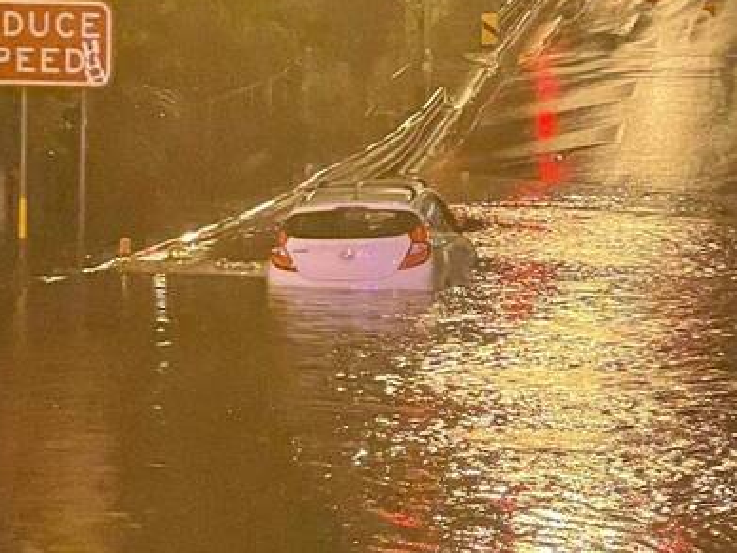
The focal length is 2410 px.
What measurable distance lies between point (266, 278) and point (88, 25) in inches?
154

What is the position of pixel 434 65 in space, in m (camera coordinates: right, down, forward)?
(1.65, -5.32, 60.97)

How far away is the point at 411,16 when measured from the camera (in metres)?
64.5

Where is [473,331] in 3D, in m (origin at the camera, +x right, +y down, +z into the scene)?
(0.97, 0.50, 22.08)

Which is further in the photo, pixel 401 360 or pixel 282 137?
pixel 282 137

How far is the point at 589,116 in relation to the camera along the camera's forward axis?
163ft

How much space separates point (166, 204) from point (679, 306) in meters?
14.5

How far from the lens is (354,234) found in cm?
2478

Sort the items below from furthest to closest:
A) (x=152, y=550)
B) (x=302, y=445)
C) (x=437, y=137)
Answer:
(x=437, y=137) > (x=302, y=445) > (x=152, y=550)

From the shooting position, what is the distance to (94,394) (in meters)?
17.3

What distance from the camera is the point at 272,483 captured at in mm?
13516

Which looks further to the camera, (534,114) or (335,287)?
(534,114)

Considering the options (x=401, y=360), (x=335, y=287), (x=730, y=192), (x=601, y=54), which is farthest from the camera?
(x=601, y=54)

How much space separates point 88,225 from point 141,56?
34.1 ft

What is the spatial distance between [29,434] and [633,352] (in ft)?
23.4

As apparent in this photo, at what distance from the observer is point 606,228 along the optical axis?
116 feet

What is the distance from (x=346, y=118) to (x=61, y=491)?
140 feet

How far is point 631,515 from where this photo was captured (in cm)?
1260

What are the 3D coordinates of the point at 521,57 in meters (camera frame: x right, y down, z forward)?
(3.75, -5.35, 59.13)

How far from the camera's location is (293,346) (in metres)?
20.8

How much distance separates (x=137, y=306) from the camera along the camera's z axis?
24.2 m

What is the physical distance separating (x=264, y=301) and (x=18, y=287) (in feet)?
9.35

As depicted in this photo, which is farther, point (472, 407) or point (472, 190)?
point (472, 190)
